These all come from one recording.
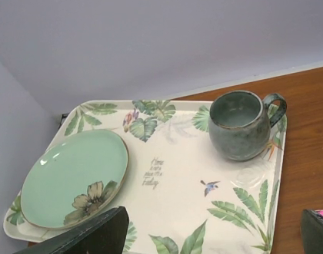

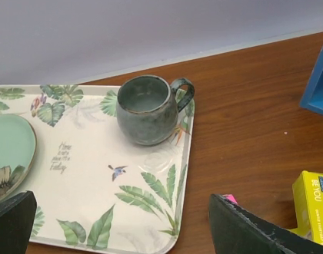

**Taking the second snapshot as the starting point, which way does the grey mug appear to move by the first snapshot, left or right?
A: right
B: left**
A

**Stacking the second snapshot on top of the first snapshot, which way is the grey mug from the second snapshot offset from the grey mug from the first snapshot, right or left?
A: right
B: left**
B

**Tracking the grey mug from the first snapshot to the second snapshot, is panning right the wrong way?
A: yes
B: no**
A

